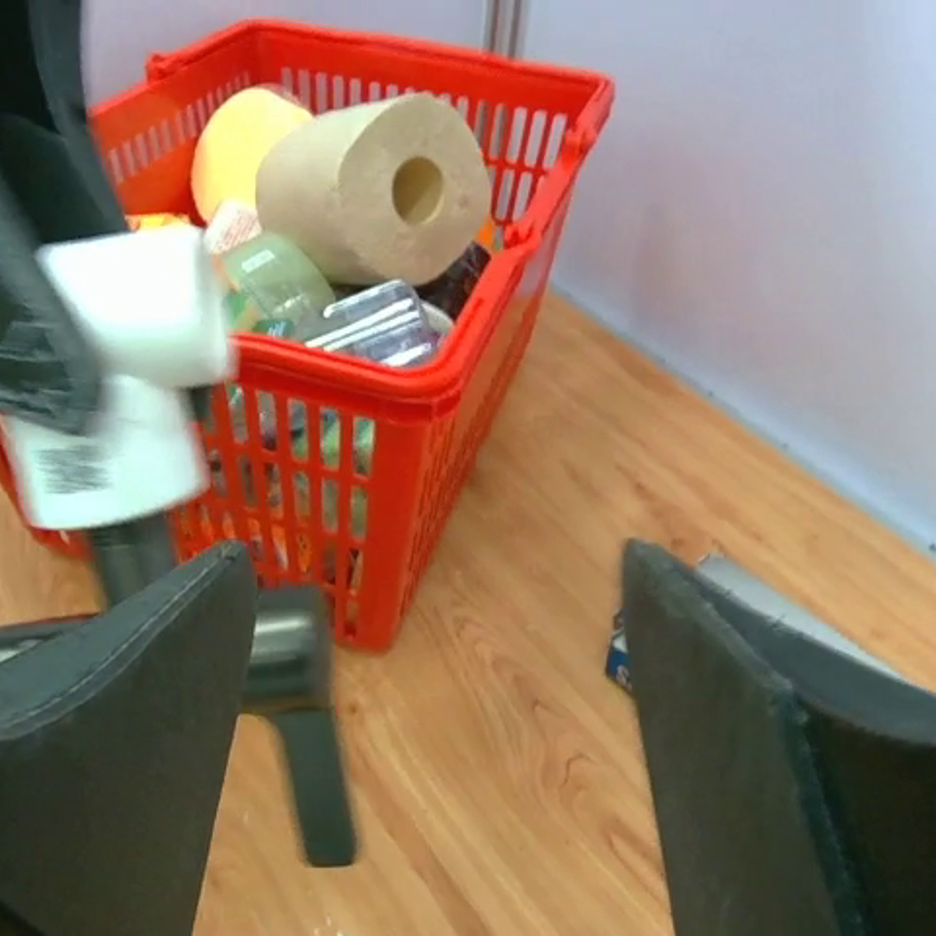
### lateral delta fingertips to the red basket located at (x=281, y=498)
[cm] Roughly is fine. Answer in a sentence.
It comes to 7 cm left.

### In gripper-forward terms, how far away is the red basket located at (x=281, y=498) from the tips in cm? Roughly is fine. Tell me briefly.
18 cm ahead.

